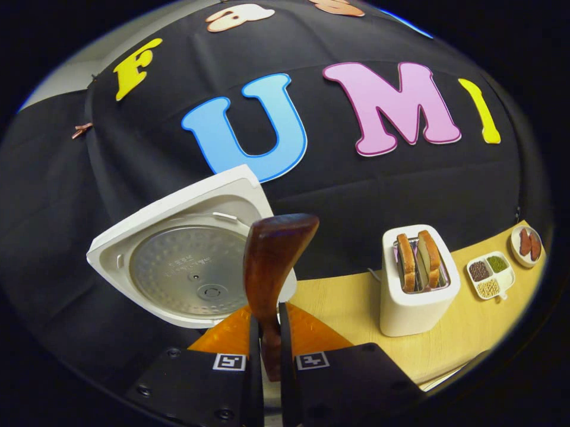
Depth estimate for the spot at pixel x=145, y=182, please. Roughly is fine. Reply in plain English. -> In this image, the depth of the spot at pixel x=145, y=182 is roughly 45 cm.
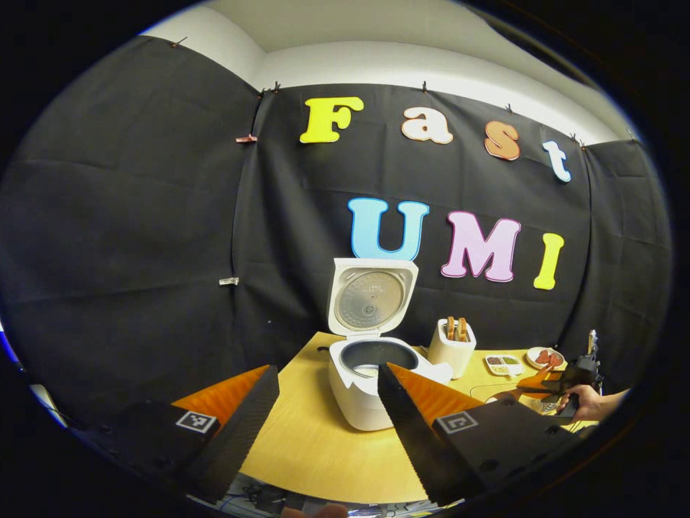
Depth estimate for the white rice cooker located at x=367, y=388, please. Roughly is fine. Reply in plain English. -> In this image, the depth of the white rice cooker located at x=367, y=388 is roughly 36 cm.
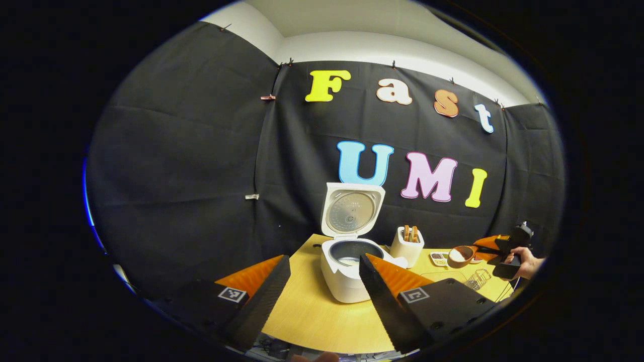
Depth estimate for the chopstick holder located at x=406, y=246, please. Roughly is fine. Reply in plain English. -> In this image, the depth of the chopstick holder located at x=406, y=246 is roughly 58 cm.
